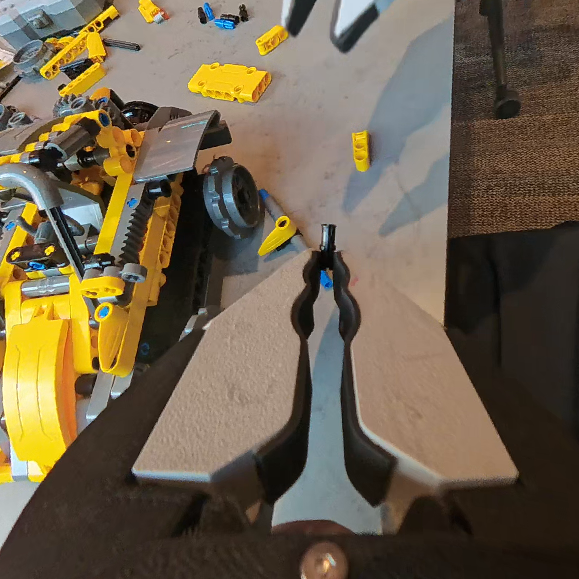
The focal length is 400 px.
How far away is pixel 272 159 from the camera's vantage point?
234mm

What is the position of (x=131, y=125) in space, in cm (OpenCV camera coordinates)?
(-7.8, -8.2, 20.9)

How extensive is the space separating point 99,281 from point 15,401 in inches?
2.32

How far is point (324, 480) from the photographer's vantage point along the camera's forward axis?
5.88 inches

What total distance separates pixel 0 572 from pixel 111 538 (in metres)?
0.013

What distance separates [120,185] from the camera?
0.584 ft

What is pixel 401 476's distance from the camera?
6.5 cm

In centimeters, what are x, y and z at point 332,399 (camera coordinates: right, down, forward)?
(1.9, 4.6, 16.2)

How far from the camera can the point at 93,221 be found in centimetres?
18.6

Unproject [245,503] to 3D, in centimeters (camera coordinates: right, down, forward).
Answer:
(-0.7, 3.7, 7.0)

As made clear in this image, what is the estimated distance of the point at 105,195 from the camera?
0.213 meters

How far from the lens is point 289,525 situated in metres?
0.147

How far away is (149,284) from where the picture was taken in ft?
0.551

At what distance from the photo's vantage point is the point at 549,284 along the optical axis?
24.9 centimetres
